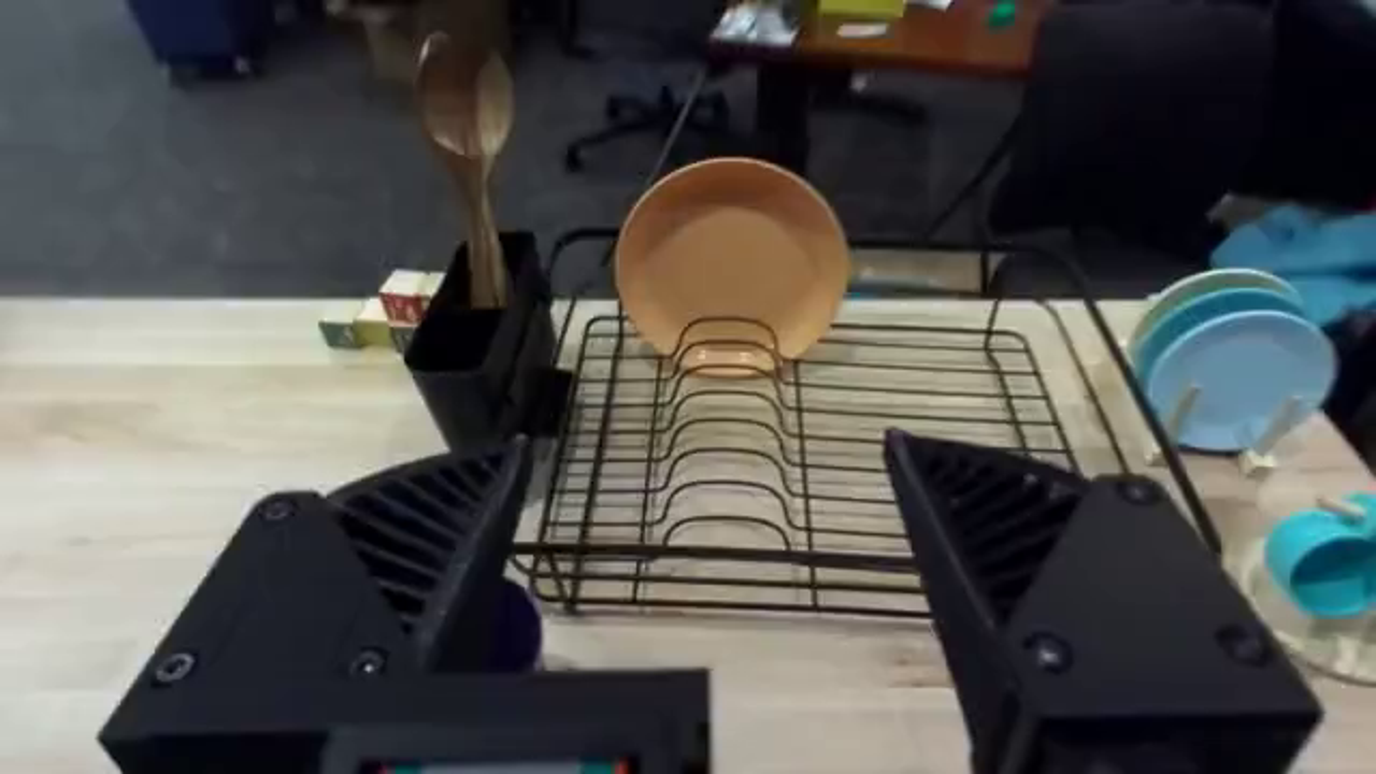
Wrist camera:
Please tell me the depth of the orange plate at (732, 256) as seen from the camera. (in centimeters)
Its depth is about 60.3cm.
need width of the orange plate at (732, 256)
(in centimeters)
17.1cm
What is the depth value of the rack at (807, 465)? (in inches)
22.5in from the camera.
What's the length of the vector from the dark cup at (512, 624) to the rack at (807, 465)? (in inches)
Estimated: 10.2in.
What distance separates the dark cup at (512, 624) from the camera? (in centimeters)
38.7cm from the camera.
